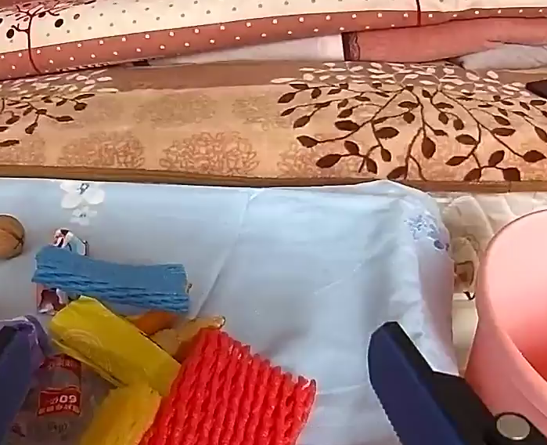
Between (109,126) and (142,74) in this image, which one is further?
(142,74)

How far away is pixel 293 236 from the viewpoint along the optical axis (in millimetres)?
355

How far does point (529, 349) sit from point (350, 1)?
50.1 cm

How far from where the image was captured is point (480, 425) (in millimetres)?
77

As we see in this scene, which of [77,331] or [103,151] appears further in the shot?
[103,151]

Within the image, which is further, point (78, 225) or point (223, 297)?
point (78, 225)

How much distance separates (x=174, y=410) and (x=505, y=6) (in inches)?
27.19

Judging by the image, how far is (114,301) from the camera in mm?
246

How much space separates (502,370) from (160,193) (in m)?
0.290

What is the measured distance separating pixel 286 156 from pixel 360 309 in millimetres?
238

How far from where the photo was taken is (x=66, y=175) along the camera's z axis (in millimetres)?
503

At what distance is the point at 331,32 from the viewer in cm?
66.0

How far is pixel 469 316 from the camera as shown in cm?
35.8

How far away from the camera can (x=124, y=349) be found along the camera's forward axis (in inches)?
8.76

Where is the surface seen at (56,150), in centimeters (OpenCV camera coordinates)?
(-24.8, -8.3, 51.2)

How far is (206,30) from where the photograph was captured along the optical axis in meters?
0.655

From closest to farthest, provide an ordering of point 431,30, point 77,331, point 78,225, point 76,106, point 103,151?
1. point 77,331
2. point 78,225
3. point 103,151
4. point 76,106
5. point 431,30

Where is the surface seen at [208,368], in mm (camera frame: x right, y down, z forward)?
(-27, 65, 206)

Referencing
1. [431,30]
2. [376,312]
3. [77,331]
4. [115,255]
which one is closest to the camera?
[77,331]

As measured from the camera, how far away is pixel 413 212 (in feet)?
1.196

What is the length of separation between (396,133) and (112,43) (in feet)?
1.473

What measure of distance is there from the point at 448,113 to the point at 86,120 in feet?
1.431

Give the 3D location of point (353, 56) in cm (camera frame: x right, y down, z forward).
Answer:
(12.4, -24.5, 68.5)
